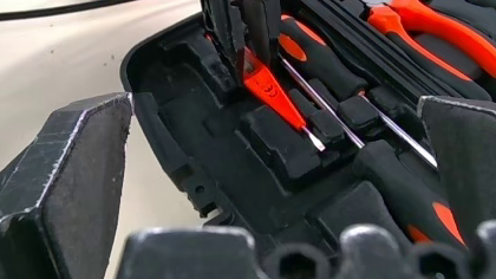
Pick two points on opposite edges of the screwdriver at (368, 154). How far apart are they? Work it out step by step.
Real span ~ 2.1 cm
Edge pixels: (354, 169), (383, 140)
Span in the image = sqrt((383 - 354)**2 + (169 - 140)**2) = 41 px
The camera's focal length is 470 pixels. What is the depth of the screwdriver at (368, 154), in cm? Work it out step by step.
Distance from the camera = focal length * real span / span in the image = 470 * 2.1 / 41 = 24.1 cm
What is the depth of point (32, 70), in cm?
34.1
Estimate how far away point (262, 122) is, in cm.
26.5
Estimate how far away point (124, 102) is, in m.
0.101
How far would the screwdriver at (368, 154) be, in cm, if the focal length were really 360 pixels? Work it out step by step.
Distance from the camera = focal length * real span / span in the image = 360 * 2.1 / 41 = 18.4 cm
